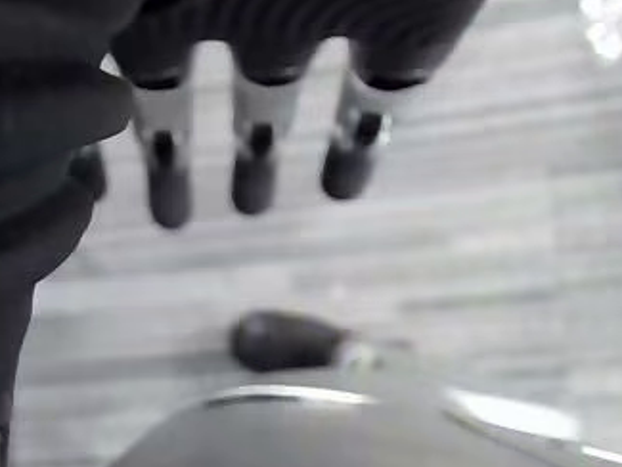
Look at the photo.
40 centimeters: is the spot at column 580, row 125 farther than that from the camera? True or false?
True
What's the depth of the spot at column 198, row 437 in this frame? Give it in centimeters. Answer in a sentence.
Seen from the camera, the spot at column 198, row 437 lies at a depth of 11.9 centimeters.
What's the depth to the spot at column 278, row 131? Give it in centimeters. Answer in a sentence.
In camera coordinates, the spot at column 278, row 131 has a depth of 15.6 centimeters.
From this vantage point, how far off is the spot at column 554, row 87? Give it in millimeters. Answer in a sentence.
The distance between the lens and the spot at column 554, row 87 is 542 millimeters.
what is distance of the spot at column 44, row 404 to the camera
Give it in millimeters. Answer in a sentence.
From where the picture was taken, the spot at column 44, row 404 is about 528 millimeters away.
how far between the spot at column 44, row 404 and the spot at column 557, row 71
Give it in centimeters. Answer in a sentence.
A string stretched from the spot at column 44, row 404 to the spot at column 557, row 71 would measure 55.9 centimeters.
